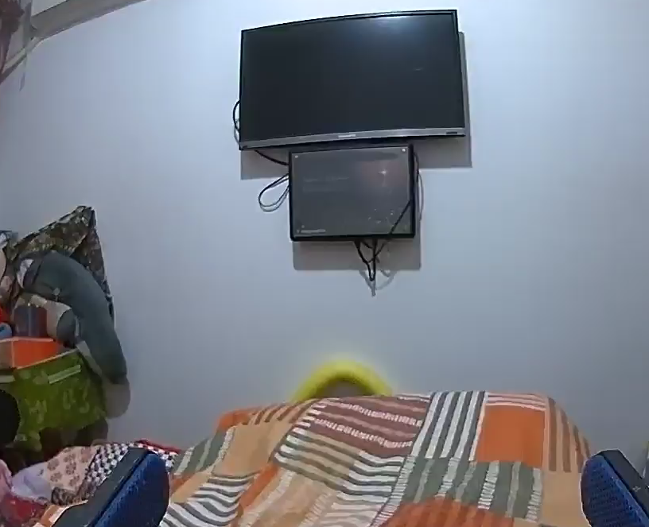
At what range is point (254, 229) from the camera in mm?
1665

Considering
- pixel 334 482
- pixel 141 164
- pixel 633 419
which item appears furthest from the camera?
pixel 141 164

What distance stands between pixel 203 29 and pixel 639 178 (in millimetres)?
1633

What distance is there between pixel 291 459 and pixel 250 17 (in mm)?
1533

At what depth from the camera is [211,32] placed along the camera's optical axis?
1.675 meters

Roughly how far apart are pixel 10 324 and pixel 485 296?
1.707 metres

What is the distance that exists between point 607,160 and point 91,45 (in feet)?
6.731

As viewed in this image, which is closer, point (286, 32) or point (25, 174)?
point (286, 32)

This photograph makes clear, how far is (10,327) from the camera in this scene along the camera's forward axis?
1572 millimetres

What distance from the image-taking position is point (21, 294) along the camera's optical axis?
1644 mm

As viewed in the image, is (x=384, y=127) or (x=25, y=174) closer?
(x=384, y=127)

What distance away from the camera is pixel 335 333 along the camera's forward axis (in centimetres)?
161.9

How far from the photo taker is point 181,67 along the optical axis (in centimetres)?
170.7

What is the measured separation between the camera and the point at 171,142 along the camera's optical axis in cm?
172.4

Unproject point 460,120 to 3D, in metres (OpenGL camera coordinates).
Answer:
(0.407, 0.449, -1.435)

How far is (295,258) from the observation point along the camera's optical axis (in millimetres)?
1638

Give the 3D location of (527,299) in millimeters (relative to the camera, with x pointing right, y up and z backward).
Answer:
(644, -105, -1469)

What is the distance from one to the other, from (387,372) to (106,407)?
1177 mm

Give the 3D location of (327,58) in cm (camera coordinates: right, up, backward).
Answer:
(-0.3, 67.2, -151.3)

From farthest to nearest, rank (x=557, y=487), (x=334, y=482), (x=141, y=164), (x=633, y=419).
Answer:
(x=141, y=164) → (x=633, y=419) → (x=334, y=482) → (x=557, y=487)

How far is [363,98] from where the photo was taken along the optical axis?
1.494m

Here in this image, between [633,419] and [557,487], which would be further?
[633,419]

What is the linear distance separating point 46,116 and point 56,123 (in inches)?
3.41
